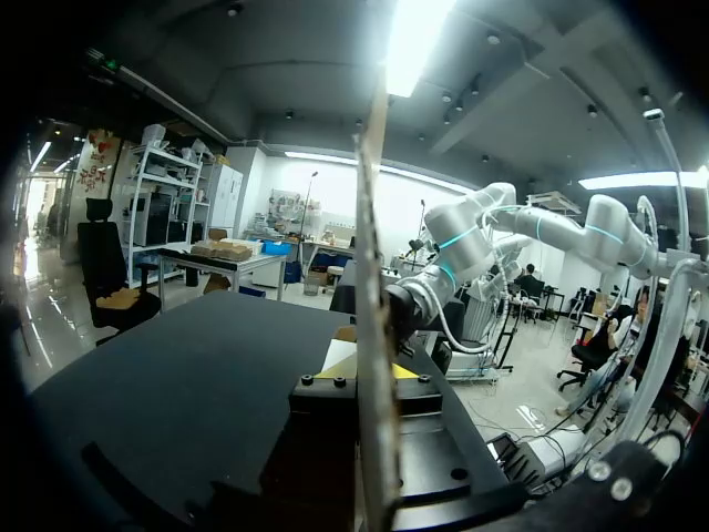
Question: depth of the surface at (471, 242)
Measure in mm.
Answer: 472 mm

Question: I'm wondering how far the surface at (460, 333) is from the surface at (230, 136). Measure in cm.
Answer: 500.4 cm

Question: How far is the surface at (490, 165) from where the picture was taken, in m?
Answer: 4.422 m

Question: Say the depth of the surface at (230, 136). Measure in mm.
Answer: 3489 mm

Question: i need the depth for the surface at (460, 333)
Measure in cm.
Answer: 125.4 cm

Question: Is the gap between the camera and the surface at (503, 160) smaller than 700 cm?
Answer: Yes

